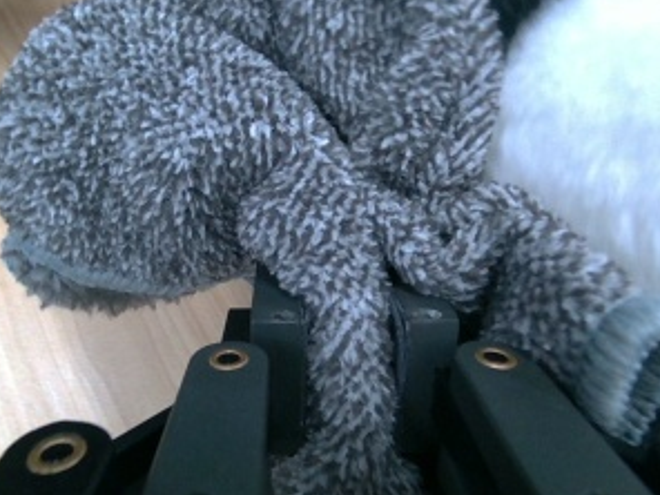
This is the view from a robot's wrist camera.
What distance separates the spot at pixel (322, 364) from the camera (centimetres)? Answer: In this image, the depth of the spot at pixel (322, 364) is roughly 7.6 cm.
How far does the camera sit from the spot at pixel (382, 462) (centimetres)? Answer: The spot at pixel (382, 462) is at a depth of 7.4 cm.
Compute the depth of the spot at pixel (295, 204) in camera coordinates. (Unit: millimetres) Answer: The camera sees the spot at pixel (295, 204) at a depth of 82 mm.
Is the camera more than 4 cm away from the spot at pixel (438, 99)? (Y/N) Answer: Y
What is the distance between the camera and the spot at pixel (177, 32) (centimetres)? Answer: In this image, the depth of the spot at pixel (177, 32) is roughly 8.4 cm.
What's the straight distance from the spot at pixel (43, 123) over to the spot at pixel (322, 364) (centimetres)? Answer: The 3D distance between the spot at pixel (43, 123) and the spot at pixel (322, 364) comes to 6.3 cm.
